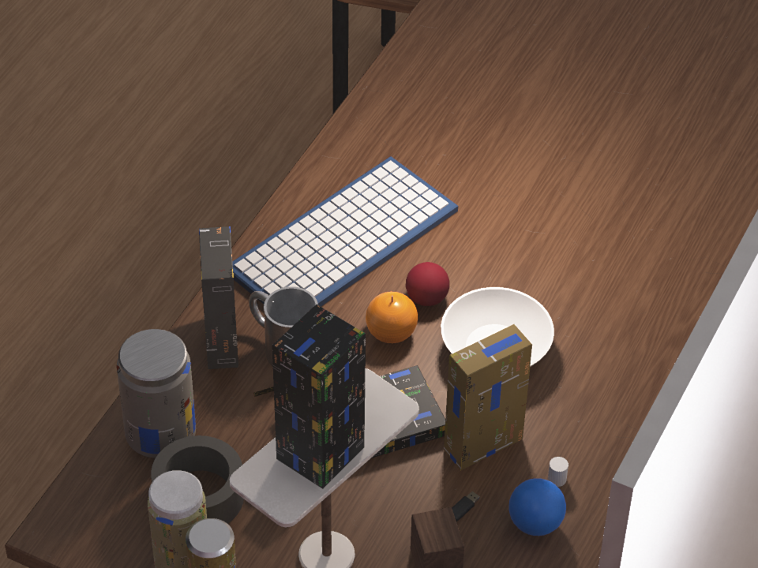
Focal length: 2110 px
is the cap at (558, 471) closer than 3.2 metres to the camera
yep
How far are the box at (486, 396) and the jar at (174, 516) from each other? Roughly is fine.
roughly 0.4 metres
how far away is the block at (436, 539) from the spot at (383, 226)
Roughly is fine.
roughly 0.5 metres
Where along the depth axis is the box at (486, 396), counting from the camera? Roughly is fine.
roughly 2.5 metres
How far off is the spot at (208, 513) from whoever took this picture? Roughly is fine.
roughly 2.4 metres
